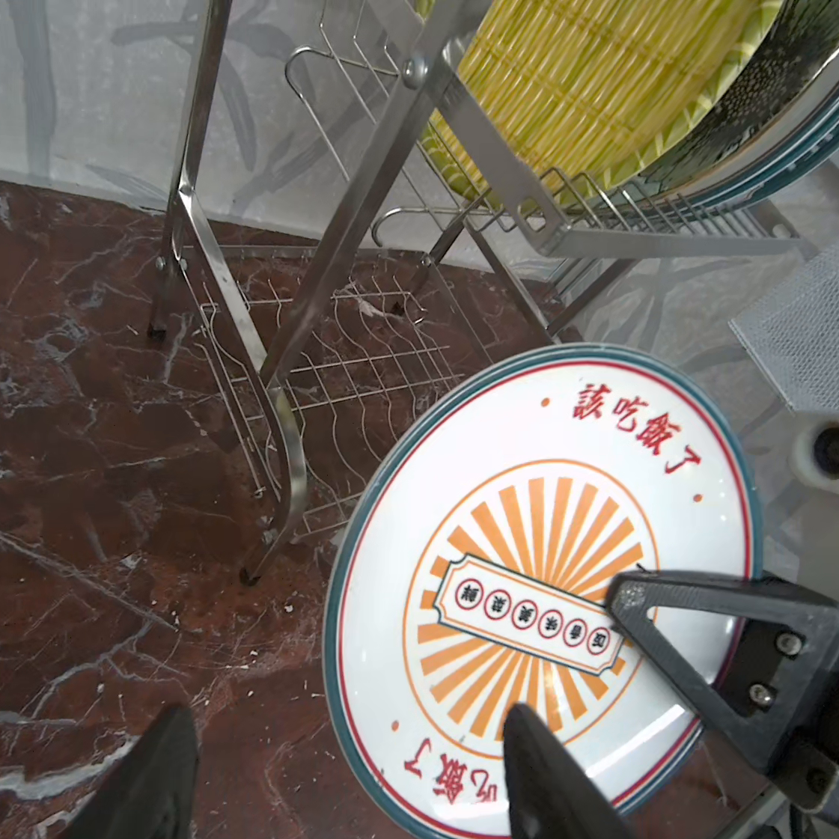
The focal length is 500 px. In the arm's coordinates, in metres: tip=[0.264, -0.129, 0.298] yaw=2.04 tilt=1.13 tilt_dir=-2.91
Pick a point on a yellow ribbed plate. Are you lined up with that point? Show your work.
Yellow ribbed plate: at (592, 79)
Spot straight below the gripper: (138, 802)
Offset right in the picture ≈ 0.103 m
Offset up in the picture ≈ 0.261 m
Picture right, in the arm's axes = (cos(yaw), sin(yaw)) = (cos(2.04), sin(2.04)) = (-0.452, 0.892)
Picture up, in the arm's axes = (-sin(yaw), cos(yaw)) = (-0.892, -0.452)
Move = offset right × picture right + offset up × picture up = 0.103 × (-0.452, 0.892) + 0.261 × (-0.892, -0.452) = (-0.279, -0.026) m
New position = tip + move = (0.264, -0.129) + (-0.279, -0.026) = (-0.015, -0.155) m
Length of the move = √((-0.279)² + (-0.026)²) = 0.280 m
Lined up (within 0.02 m)? 0.280 ≥ 0.02, so no
